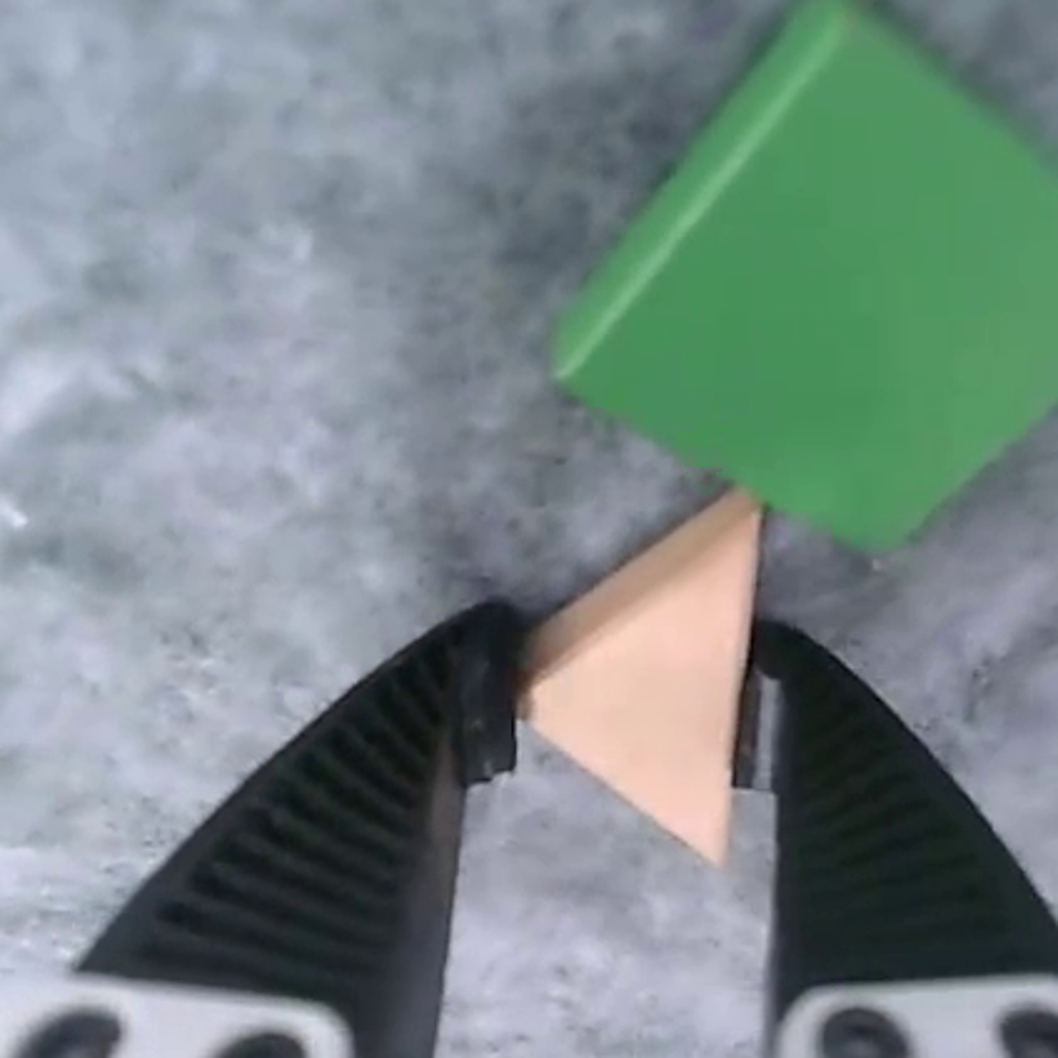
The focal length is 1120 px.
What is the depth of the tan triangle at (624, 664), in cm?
11.4
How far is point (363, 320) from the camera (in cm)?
9.7
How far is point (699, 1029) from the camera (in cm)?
16.0
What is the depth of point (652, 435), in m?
0.094
